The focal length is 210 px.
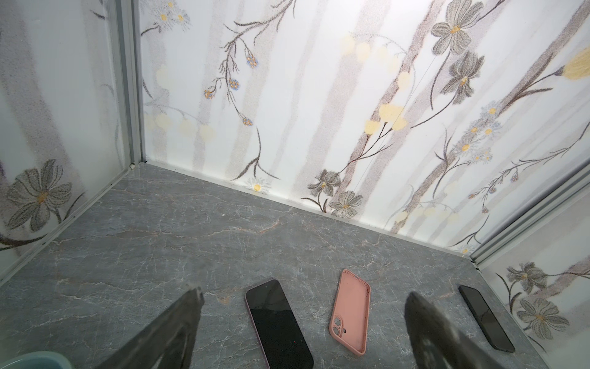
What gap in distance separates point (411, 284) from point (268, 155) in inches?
19.87

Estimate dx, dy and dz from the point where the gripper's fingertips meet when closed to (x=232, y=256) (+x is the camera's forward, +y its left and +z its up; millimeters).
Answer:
(328, 142, -93)

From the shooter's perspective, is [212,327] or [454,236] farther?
[454,236]

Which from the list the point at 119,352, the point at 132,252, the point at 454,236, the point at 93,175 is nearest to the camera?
the point at 119,352

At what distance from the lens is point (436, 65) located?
0.468 m

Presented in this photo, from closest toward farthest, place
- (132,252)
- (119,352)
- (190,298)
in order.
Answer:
(119,352) → (190,298) → (132,252)

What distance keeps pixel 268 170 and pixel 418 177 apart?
45.3 cm

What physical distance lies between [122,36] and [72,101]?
140 millimetres

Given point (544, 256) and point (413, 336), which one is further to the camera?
point (544, 256)

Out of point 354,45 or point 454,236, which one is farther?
point 454,236

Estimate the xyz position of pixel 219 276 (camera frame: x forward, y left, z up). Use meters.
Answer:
(0.385, 0.154, -0.165)

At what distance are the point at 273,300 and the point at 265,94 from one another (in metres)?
0.410

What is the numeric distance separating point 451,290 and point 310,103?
64.0cm

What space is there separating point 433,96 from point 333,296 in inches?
19.69

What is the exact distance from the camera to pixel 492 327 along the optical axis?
54.1 centimetres

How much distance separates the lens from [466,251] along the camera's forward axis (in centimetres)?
82.2

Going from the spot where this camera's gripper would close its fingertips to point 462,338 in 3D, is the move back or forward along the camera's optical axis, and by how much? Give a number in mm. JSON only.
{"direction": "back", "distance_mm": 29}

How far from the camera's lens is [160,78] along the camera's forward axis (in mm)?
450

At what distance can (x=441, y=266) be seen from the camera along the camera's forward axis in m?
0.671

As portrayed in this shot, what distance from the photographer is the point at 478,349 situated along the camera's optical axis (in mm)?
61

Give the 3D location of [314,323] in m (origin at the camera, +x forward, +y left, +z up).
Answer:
(0.387, -0.024, -0.249)

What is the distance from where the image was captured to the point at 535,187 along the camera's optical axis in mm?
668

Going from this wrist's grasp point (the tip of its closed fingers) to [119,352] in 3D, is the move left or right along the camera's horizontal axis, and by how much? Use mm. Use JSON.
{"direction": "left", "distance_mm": 55}

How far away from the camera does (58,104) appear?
32.7 centimetres

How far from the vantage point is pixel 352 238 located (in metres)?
0.605

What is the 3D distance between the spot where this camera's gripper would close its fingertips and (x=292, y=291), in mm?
359

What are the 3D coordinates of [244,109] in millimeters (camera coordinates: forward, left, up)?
(500, 140, 164)
